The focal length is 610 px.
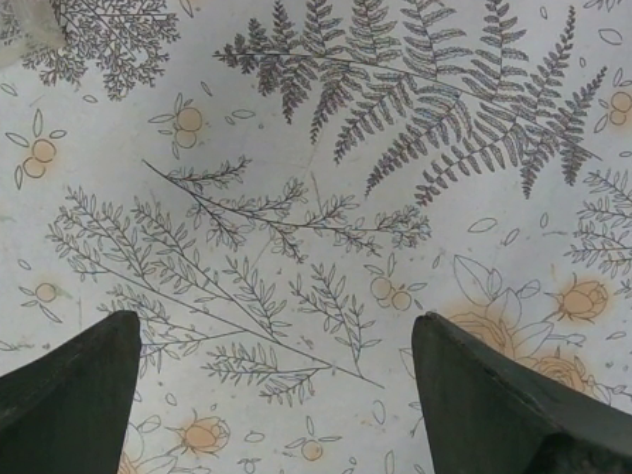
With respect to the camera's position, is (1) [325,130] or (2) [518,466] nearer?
(2) [518,466]

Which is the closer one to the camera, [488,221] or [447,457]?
[447,457]

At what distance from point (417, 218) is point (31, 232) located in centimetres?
16.1

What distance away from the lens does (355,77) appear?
0.823 ft

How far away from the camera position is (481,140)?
0.26 m

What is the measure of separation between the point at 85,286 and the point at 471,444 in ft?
0.62

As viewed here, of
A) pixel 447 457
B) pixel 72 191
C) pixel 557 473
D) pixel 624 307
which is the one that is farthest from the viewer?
pixel 624 307

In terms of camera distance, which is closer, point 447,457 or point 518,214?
point 447,457

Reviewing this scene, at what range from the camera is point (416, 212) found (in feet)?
0.85

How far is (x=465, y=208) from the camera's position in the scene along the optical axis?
0.26 m

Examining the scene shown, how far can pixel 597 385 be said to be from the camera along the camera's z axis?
27.3 centimetres

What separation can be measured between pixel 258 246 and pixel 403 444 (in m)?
0.11

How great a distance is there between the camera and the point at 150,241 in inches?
9.87

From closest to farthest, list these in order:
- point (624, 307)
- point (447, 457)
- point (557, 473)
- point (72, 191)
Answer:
point (557, 473) < point (447, 457) < point (72, 191) < point (624, 307)

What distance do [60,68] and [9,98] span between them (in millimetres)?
24

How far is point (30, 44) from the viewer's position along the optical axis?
0.24m

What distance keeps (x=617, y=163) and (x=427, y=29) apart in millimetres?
97

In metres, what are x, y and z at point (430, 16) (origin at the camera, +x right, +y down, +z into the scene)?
(0.046, -0.089, 0.251)

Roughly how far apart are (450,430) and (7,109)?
0.700 feet

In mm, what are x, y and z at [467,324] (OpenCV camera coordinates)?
(64, 38, 265)

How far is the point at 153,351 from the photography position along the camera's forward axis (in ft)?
0.84

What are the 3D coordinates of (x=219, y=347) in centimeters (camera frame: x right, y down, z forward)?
(-4.1, 4.7, 25.7)

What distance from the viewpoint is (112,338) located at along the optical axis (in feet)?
0.40
